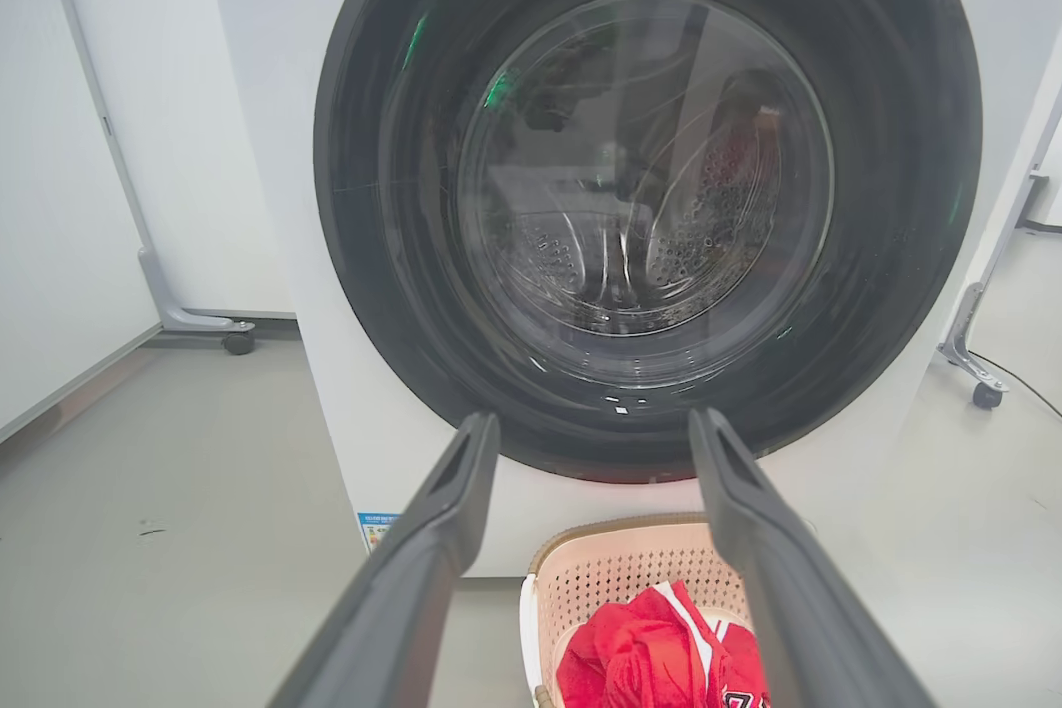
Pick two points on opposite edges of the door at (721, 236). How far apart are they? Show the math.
True size ≈ 44.8 cm
Endpoints: (326, 236), (962, 236)
Size in pixels = 962 − 326 = 636 px
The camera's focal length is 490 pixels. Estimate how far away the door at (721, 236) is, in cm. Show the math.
Distance from the camera = focal length × true size ÷ size in pixels = 490 × 44.8 ÷ 636 = 34.5 cm
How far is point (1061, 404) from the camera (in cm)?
100.2
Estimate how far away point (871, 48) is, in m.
0.299
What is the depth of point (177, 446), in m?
0.742
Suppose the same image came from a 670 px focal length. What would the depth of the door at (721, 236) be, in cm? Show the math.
Distance from the camera = focal length × true size ÷ size in pixels = 670 × 44.8 ÷ 636 = 47.2 cm
